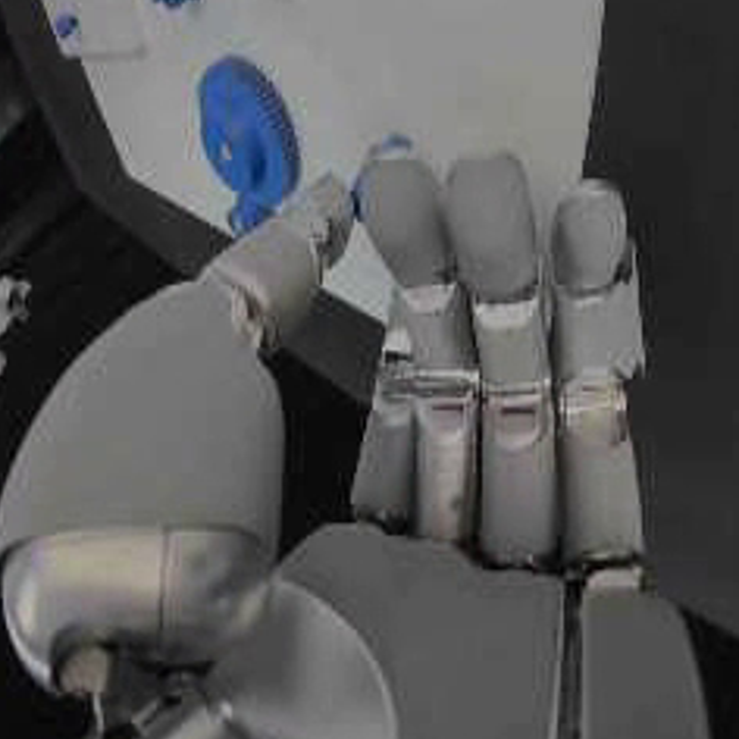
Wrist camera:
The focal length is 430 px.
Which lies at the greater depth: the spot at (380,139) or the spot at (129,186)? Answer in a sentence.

When the spot at (380,139) and the spot at (129,186) are compared by camera distance, the farther is the spot at (129,186).

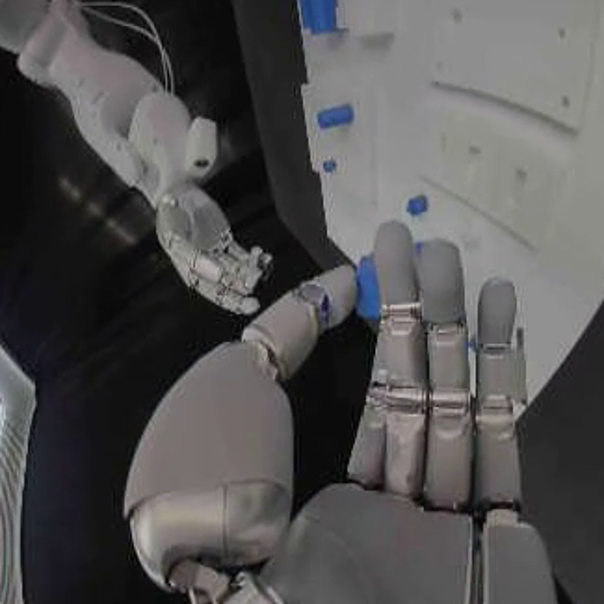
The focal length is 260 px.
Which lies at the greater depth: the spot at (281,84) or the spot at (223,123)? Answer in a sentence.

When the spot at (281,84) and the spot at (223,123) are compared by camera distance, the farther is the spot at (223,123).

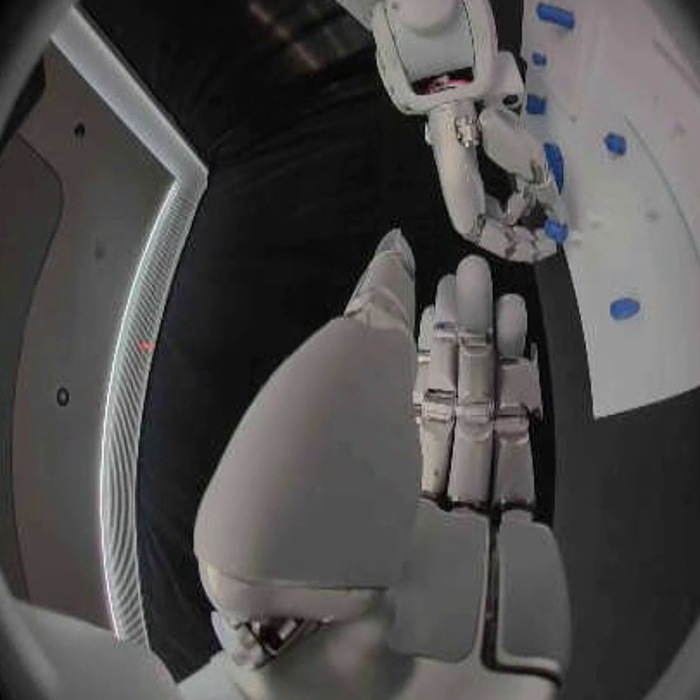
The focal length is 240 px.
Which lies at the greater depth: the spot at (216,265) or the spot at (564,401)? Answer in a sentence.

When the spot at (216,265) and the spot at (564,401) are compared by camera distance, the farther is the spot at (216,265).

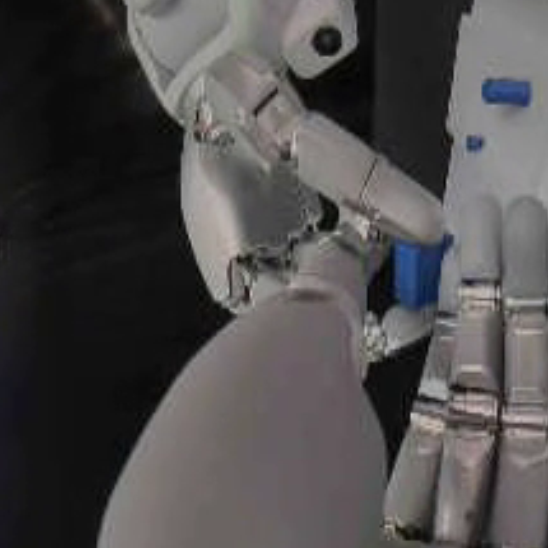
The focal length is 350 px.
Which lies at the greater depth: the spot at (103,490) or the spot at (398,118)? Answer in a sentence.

When the spot at (103,490) and the spot at (398,118) are compared by camera distance, the farther is the spot at (103,490).

